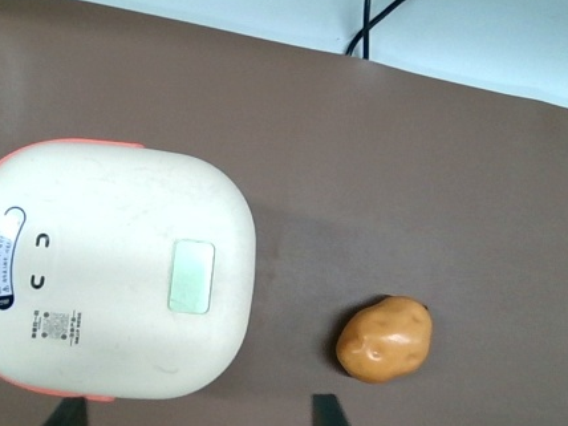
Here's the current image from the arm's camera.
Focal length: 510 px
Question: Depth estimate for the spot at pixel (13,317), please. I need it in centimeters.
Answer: Somewhere near 30.0 cm.

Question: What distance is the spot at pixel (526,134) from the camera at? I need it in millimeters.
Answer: The spot at pixel (526,134) sits about 551 mm away.

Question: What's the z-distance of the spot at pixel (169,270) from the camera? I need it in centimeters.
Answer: Estimated at 31.4 cm.

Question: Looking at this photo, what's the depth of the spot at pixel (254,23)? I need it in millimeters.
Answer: That's 542 mm.

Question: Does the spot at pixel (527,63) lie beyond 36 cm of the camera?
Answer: Yes.

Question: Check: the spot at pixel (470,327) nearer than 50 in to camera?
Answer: Yes.

